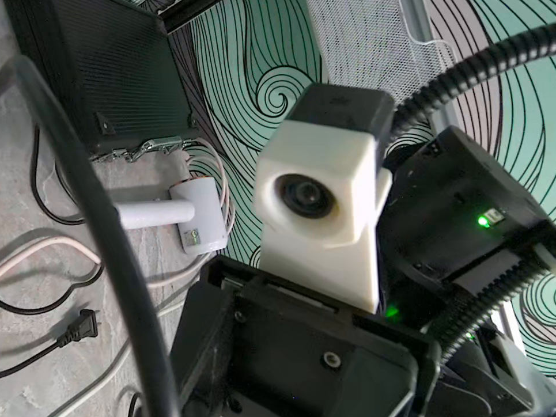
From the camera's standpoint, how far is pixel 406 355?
0.154 meters

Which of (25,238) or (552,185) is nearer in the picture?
(25,238)

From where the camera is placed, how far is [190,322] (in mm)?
155

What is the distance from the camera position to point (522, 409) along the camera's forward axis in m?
0.250

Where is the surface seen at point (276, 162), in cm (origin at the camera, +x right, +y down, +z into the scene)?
(-0.2, -1.4, 12.7)

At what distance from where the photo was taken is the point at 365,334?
6.29 inches

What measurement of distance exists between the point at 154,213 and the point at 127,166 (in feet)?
0.275

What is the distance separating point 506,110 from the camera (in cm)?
67.2

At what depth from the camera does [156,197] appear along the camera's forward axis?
1.881ft

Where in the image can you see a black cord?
[102,218]

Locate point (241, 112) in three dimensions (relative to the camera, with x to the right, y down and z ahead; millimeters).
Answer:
(-73, -170, 737)

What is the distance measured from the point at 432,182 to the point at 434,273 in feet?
0.137

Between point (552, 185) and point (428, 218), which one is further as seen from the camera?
point (552, 185)

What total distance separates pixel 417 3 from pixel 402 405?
605 millimetres

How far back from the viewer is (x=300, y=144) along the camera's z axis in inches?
5.00

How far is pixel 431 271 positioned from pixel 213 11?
25.25 inches

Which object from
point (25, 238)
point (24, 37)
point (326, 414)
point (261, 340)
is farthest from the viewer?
point (24, 37)

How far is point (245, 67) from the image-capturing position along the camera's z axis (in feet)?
2.359
